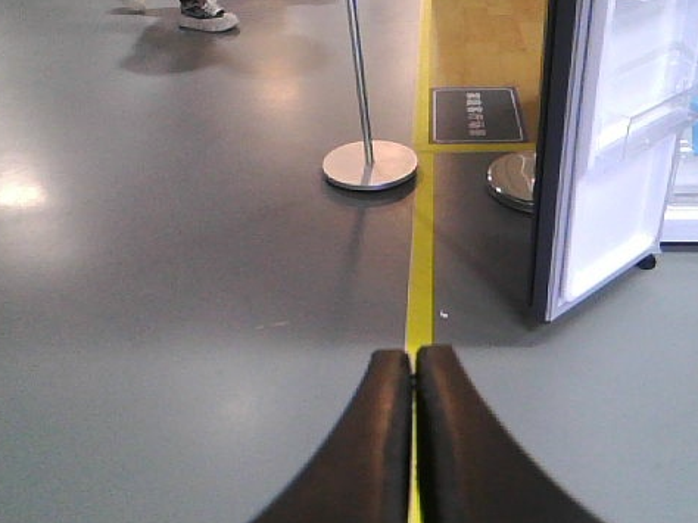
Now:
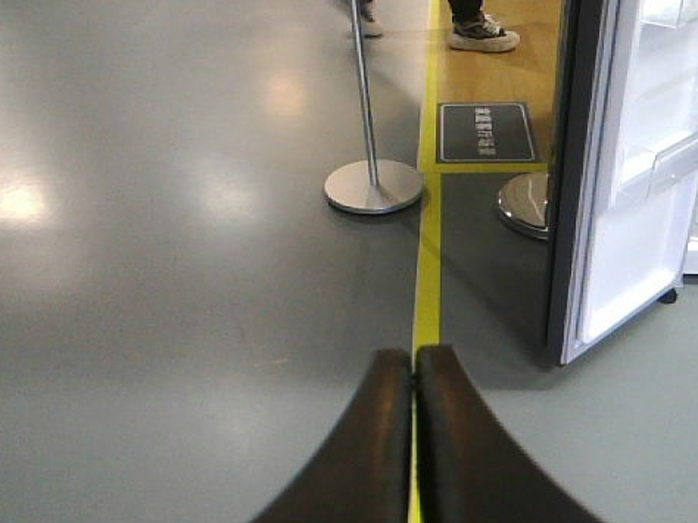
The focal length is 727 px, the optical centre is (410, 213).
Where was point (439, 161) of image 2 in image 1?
[432, 141]
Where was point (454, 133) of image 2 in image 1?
[446, 115]
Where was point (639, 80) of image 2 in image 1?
[615, 51]
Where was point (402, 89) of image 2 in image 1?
[396, 74]
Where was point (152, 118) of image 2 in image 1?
[153, 103]
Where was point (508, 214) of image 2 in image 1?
[498, 190]
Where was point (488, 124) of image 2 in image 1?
[478, 107]
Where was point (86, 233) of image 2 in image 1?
[93, 210]
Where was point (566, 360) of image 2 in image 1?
[550, 317]
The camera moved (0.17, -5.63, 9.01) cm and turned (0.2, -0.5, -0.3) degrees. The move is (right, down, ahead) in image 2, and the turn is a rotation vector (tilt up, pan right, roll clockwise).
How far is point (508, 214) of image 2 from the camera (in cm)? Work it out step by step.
In image 1: (498, 190)
Lens distortion: small
Without the rotation = (498, 190) rotated by (-0.2, 0.5, 0.3) degrees = (505, 193)
Shift in y = 193 - 214 = -21 px
Pixels from centre = 193 - 213 = -20 px
Depth = (focal length · move down - pixels from centre · move ahead) / shift = (727 · (-5.63) - (-20) · 9.01) / (-21) = (-4093.01 - (-180.2)) / (-21) = -3912.81 / (-21) = 186.3 cm
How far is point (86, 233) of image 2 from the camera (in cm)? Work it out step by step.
In image 1: (93, 210)
Lens distortion: small
Without the rotation = (93, 210) rotated by (-0.2, 0.5, 0.3) degrees = (101, 211)
Shift in y = 211 - 233 = -22 px
Pixels from centre = 211 - 213 = -2 px
Depth = (focal length · move down - pixels from centre · move ahead) / shift = (727 · (-5.63) - (-2) · 9.01) / (-22) = (-4093.01 - (-18.02)) / (-22) = -4074.99 / (-22) = 185.2 cm
